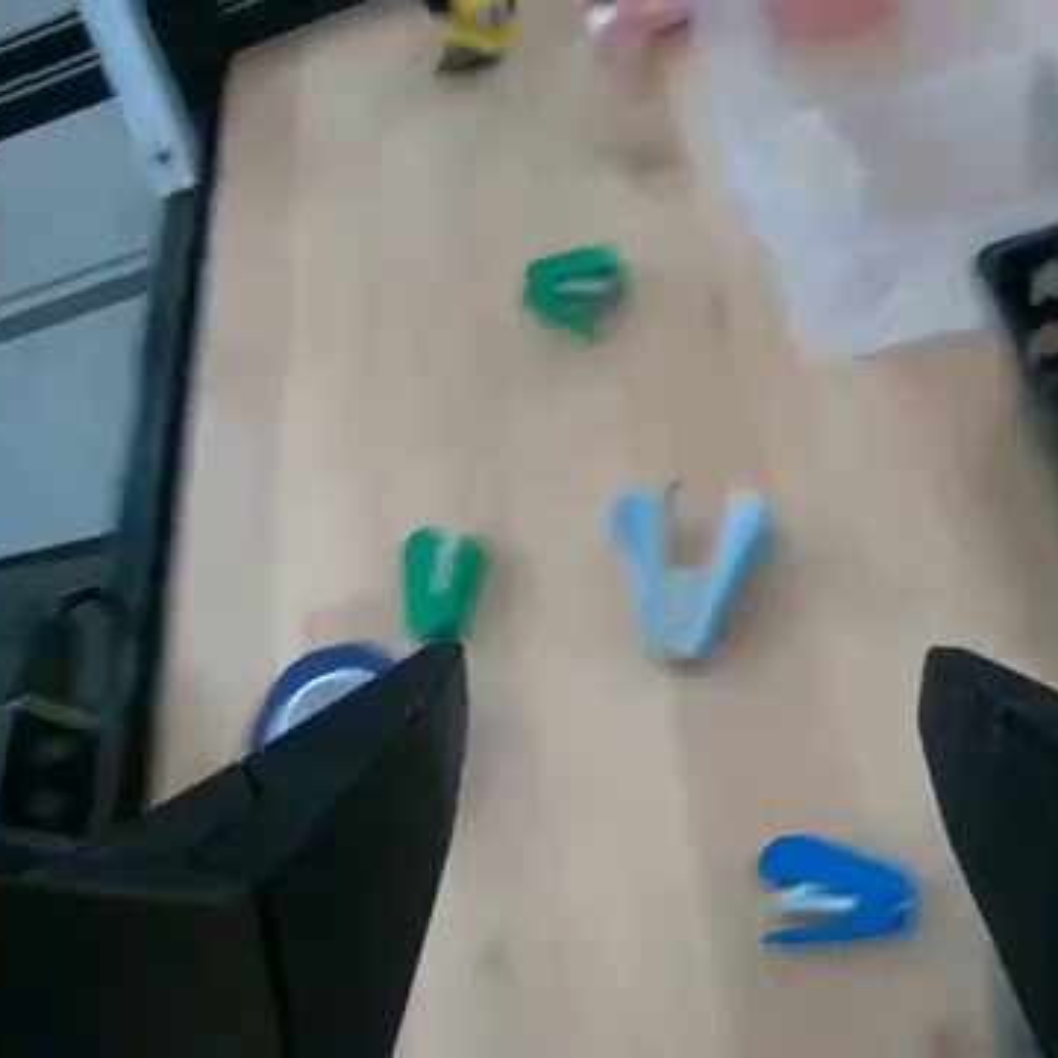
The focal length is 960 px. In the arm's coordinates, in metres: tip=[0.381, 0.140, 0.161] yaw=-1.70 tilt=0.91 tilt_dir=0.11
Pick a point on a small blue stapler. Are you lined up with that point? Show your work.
Small blue stapler: at (830, 886)
Where the gripper would land if it went straight down: (833, 892)
Gap right in the image ≈ -0.001 m
Gap up in the image ≈ 0.002 m
Image right, in the arm's axes = (cos(yaw), sin(yaw)) = (cos(-1.70), sin(-1.70)) = (-0.129, -0.992)
Image up, in the arm's axes = (-sin(yaw), cos(yaw)) = (0.992, -0.129)
Move = gap right * image right + gap up * image up = -0.001 * (-0.129, -0.992) + 0.002 * (0.992, -0.129) = (0.002, 0.001) m
New position = tip + move = (0.381, 0.140) + (0.002, 0.001) = (0.383, 0.141) m
Distance to move = sqrt(0.002^2 + 0.001^2) = 0.002 m
Lined up (within 0.02 m)? 0.002 < 0.02, so yes
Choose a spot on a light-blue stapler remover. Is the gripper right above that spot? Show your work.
Light-blue stapler remover: at (692, 583)
Where the gripper would land if it went straight down: (833, 892)
Gap right in the image ≈ -0.033 m
Gap up in the image ≈ 0.091 m
Image right, in the arm's axes = (cos(yaw), sin(yaw)) = (cos(-1.70), sin(-1.70)) = (-0.129, -0.992)
Image up, in the arm's axes = (-sin(yaw), cos(yaw)) = (0.992, -0.129)
Move = gap right * image right + gap up * image up = -0.033 * (-0.129, -0.992) + 0.091 * (0.992, -0.129) = (0.095, 0.021) m
New position = tip + move = (0.381, 0.140) + (0.095, 0.021) = (0.476, 0.161) m
Distance to move = sqrt(0.095^2 + 0.021^2) = 0.097 m
Lined up (within 0.02 m)? 0.097 >= 0.02, so no
